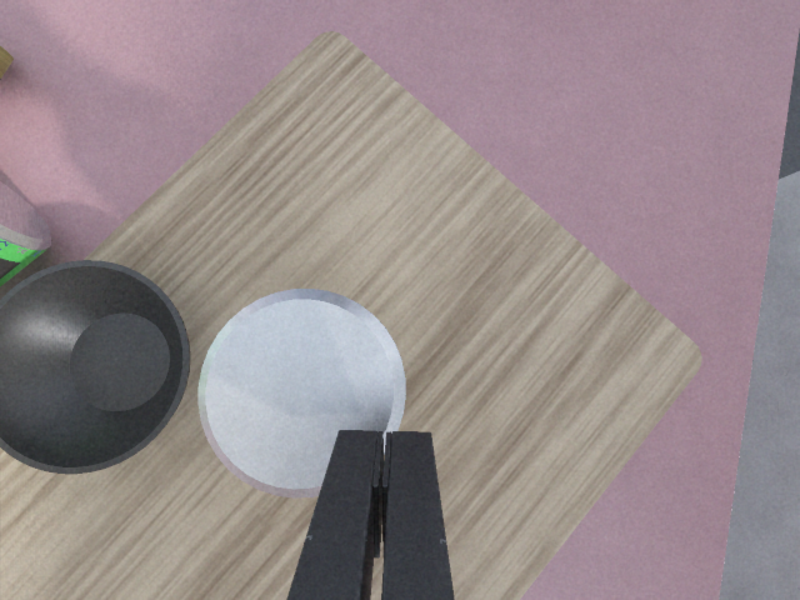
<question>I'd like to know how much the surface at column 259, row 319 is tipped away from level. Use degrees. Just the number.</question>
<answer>1</answer>
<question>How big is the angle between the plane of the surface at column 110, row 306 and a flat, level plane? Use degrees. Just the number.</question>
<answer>46</answer>
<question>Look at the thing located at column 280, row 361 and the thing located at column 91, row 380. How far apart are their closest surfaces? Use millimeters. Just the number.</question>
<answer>41</answer>
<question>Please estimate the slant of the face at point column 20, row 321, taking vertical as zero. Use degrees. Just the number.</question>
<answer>32</answer>
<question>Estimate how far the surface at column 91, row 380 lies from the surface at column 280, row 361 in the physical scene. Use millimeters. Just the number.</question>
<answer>181</answer>
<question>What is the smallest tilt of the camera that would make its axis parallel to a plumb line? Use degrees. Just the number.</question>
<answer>7</answer>
